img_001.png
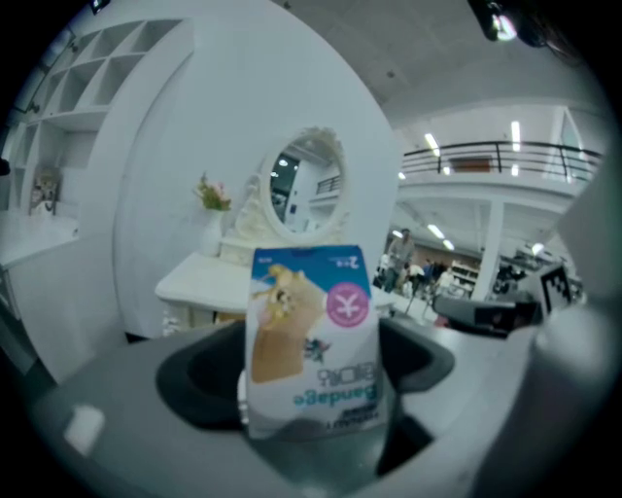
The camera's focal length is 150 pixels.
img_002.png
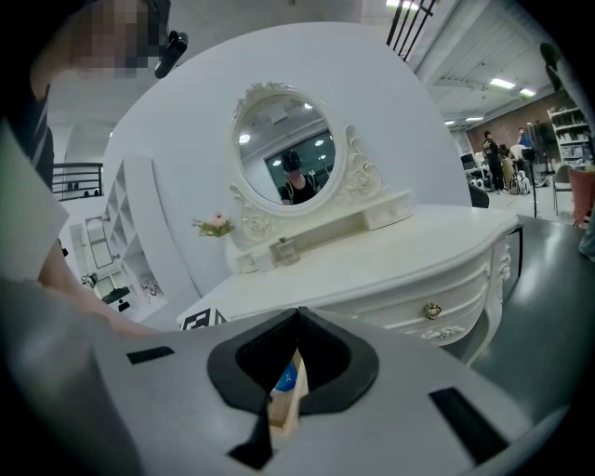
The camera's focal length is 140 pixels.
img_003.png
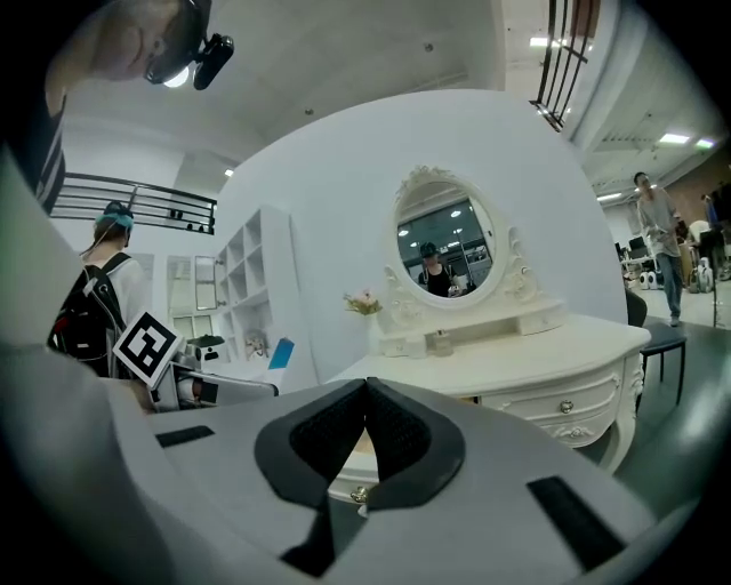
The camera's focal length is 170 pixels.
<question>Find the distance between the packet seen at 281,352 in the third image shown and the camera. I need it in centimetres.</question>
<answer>It's 18.9 cm away.</answer>
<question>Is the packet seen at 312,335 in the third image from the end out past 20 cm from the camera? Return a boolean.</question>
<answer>False</answer>
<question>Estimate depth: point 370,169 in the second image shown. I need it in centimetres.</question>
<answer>About 48.7 cm from the camera.</answer>
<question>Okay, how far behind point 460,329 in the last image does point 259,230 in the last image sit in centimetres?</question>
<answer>It's 54.2 cm deeper.</answer>
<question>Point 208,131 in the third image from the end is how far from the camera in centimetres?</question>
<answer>48.8 cm or so.</answer>
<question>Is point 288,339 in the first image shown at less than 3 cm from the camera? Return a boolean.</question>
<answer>False</answer>
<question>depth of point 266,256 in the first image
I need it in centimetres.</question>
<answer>I'd estimate 9.7 cm.</answer>
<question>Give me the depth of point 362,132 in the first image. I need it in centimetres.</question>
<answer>Close to 86.8 cm.</answer>
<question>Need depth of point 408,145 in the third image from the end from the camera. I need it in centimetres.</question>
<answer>I'd estimate 382.8 cm.</answer>
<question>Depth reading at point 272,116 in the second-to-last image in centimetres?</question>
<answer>Approximately 53.4 cm.</answer>
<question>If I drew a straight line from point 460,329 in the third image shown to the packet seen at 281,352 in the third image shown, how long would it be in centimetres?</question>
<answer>~65.9 cm</answer>
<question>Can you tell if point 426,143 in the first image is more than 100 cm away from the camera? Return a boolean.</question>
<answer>True</answer>
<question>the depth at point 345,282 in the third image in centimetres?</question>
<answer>Roughly 97.1 cm.</answer>
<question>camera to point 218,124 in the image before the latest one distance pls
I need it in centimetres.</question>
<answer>That's 57.2 cm.</answer>
